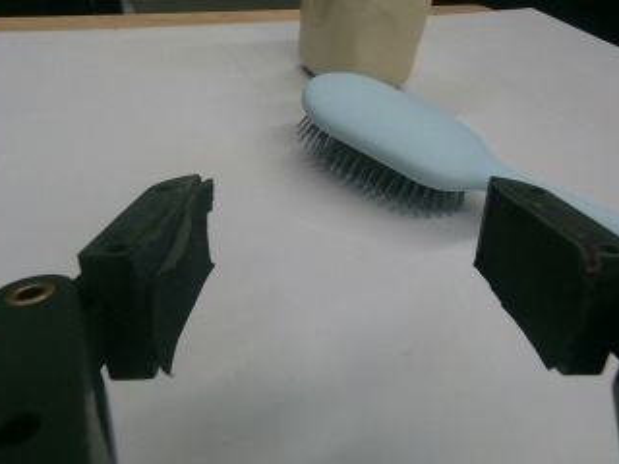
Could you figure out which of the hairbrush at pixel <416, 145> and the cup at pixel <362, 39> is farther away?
cup
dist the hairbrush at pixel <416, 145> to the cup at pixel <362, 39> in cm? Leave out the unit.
12.4
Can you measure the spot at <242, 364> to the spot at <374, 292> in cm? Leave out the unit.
6.9
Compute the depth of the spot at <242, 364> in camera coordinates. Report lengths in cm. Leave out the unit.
16.3
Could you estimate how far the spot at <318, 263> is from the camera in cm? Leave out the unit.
20.6
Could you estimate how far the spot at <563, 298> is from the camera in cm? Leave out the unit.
7.8
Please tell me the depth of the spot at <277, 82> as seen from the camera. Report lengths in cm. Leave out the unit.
34.7
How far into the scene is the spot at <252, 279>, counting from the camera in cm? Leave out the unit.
19.4
